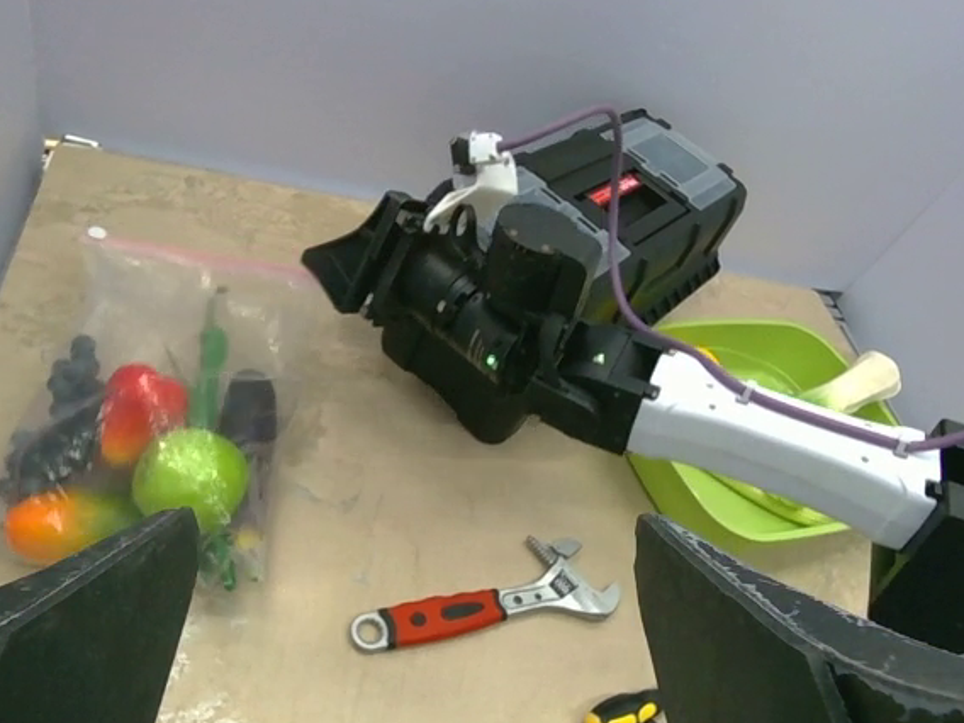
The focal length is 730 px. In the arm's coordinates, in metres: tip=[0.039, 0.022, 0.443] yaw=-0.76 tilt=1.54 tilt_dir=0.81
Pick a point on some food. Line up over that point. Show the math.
Food: at (189, 474)
Spot straight below the gripper: below the picture
Offset right in the picture ≈ -0.081 m
Offset up in the picture ≈ 0.220 m
Picture right, in the arm's axes = (cos(yaw), sin(yaw)) = (cos(-0.76), sin(-0.76)) = (0.725, -0.689)
Picture up, in the arm's axes = (-sin(yaw), cos(yaw)) = (0.689, 0.725)
Move = offset right × picture right + offset up × picture up = -0.081 × (0.725, -0.689) + 0.220 × (0.689, 0.725) = (0.093, 0.215) m
Target = tip + move = (0.039, 0.022) + (0.093, 0.215) = (0.132, 0.237) m
Length of the move = √(0.093² + 0.215²) = 0.234 m
Already lined up (within 0.02 m)? 0.234 ≥ 0.02, so no
